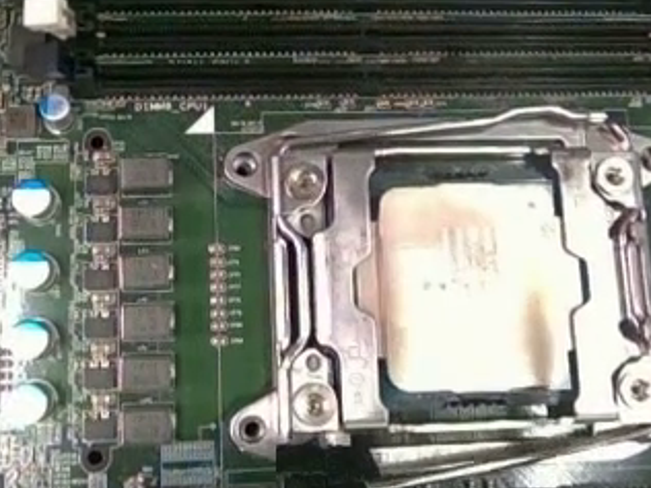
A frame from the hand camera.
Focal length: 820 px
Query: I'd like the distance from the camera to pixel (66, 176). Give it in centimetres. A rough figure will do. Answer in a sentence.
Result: From the viewpoint of this photo, pixel (66, 176) is 18 centimeters away.
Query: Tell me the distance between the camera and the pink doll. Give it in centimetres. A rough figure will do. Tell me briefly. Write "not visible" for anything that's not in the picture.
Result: not visible
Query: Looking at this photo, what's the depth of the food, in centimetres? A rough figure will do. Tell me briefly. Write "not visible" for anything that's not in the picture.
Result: not visible
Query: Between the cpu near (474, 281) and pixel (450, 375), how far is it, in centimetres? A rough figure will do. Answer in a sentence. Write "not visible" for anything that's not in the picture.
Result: Taking depth into account, pixel (450, 375) and the cpu near (474, 281) are 2 centimeters apart.
